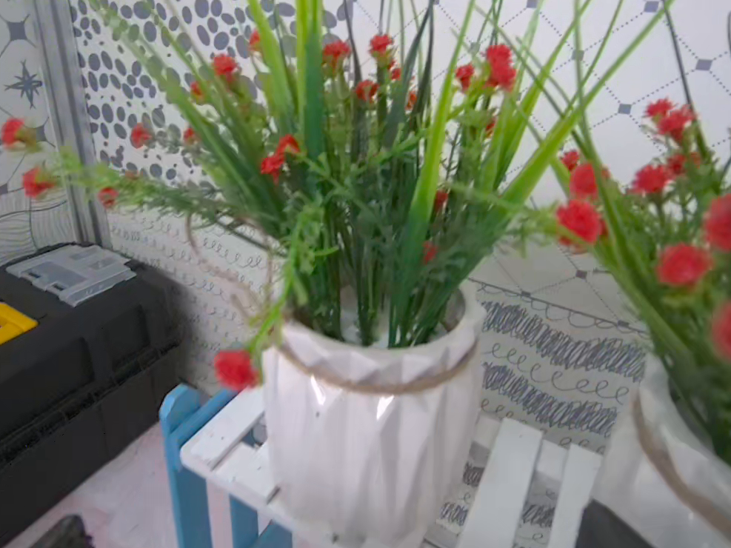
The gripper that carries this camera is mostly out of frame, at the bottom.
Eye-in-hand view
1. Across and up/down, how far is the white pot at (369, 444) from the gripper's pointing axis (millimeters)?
Right: 15 millimeters, down: 51 millimeters.
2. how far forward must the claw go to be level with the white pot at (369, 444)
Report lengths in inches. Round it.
3 inches.
